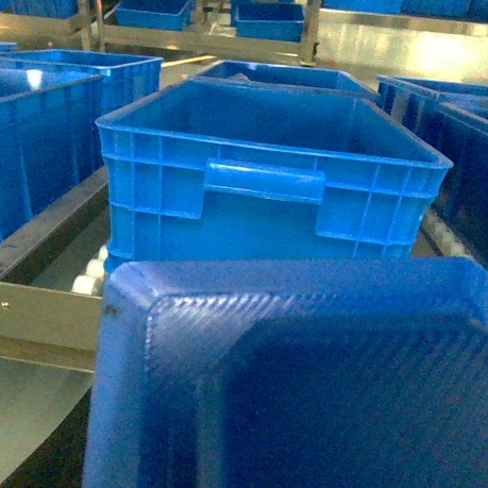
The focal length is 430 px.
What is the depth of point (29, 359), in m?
0.46
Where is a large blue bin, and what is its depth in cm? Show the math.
Pixel: (206, 171)
Endpoints: (110, 176), (447, 160)
Apparent span = √((447 - 110)² + (176 - 160)²) = 337 px
Physical span ≈ 30.5 cm
Depth = focal length × physical span / apparent span = 430 × 30.5 / 337 = 38.9 cm
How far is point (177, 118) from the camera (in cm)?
67.1
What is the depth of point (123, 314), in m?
0.12
